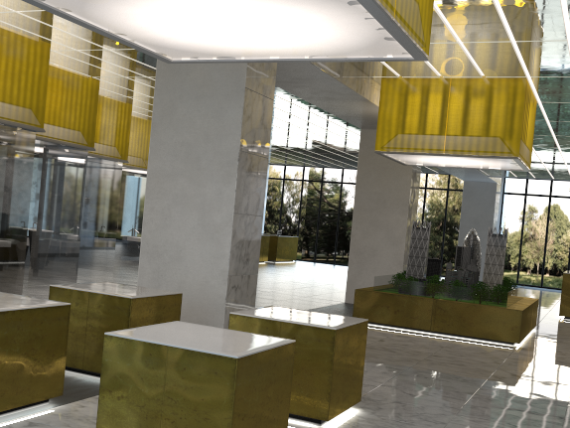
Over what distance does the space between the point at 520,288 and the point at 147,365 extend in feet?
59.6

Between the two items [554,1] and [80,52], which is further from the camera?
[80,52]

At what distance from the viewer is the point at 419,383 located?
45.4 ft

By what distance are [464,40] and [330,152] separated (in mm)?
26320

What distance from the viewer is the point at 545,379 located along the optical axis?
15.9 m

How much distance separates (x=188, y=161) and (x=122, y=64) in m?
8.07

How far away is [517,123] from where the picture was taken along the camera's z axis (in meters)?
20.1

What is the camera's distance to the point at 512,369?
16674mm

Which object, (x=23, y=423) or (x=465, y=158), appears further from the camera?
(x=465, y=158)

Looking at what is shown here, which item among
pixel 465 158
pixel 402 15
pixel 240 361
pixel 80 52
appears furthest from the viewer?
pixel 465 158

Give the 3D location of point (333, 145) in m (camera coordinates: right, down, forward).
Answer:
(2.00, -3.04, 39.14)

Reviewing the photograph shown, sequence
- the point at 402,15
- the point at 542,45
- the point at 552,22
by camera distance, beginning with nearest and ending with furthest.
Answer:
the point at 402,15, the point at 552,22, the point at 542,45

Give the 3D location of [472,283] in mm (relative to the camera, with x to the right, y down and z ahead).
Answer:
(4533, 1756, 22928)

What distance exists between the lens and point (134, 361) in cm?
734

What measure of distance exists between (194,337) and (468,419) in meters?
5.05

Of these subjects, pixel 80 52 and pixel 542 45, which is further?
pixel 80 52

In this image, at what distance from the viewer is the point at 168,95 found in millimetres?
14069

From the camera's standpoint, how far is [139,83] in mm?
24189

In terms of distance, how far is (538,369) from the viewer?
17.1 meters

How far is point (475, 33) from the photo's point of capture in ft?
52.5

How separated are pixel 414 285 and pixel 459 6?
8.68m

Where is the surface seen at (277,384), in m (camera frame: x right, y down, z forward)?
(-0.09, 1.59, 8.08)

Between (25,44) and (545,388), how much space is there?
12.1 m
